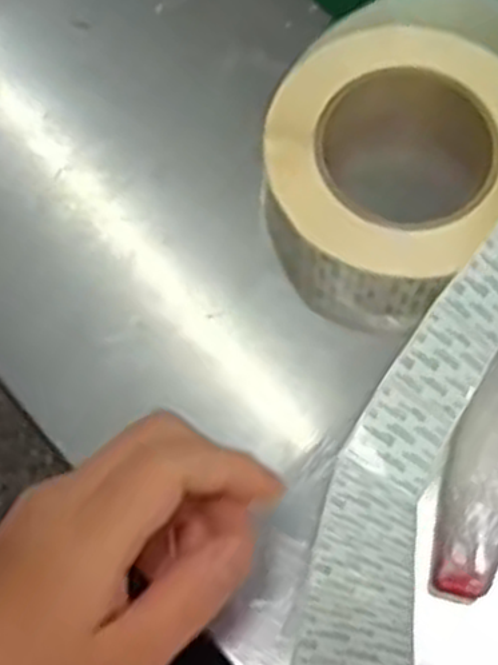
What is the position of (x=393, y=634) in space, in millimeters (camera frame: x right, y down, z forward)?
(48, 102, 334)

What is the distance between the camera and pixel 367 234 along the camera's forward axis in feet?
1.437

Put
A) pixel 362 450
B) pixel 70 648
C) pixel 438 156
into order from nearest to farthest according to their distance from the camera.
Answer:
pixel 70 648 → pixel 362 450 → pixel 438 156

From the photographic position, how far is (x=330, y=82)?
0.460 m

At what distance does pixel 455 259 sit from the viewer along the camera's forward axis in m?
0.427

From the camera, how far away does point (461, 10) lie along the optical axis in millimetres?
465

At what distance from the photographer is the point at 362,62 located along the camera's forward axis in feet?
1.513

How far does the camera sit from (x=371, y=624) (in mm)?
337

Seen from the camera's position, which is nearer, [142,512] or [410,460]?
[142,512]

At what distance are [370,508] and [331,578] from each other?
0.048 metres

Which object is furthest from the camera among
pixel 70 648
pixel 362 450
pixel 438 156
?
pixel 438 156

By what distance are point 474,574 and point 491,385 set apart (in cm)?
8.3

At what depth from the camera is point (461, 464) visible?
0.416 m

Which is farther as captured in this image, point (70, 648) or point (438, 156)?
point (438, 156)

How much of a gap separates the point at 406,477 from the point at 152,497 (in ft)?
0.510

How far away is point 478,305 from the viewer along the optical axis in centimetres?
43.2

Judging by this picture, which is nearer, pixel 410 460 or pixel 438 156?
pixel 410 460

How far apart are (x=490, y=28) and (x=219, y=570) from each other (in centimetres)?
28.5

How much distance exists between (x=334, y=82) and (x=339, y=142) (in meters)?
0.060

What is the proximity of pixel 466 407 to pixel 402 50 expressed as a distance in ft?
0.528

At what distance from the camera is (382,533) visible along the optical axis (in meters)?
0.387

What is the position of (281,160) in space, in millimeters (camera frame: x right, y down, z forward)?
(14, -74, 451)

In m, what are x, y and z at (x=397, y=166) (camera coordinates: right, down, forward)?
(0.076, -0.084, 0.523)
